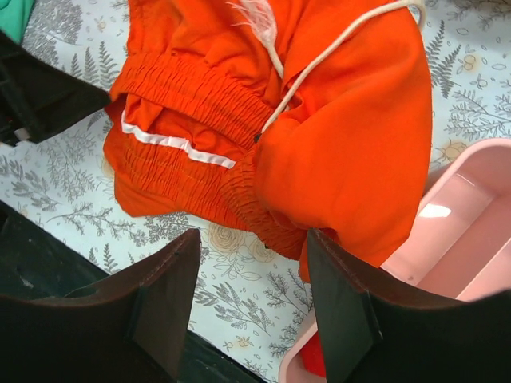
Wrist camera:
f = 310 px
The lateral move that lines the hand up with the white drawstring at pixel (355,24) is 7 cm to the right.
The approach depth from the fingertips to the green cloth at pixel (14,25) is about 31 cm.
The forward distance from the fingertips along the gripper's axis to the white drawstring at pixel (355,24) is 15 cm.
The off-center distance of the green cloth at pixel (14,25) from the gripper centerline is 28 cm to the left.
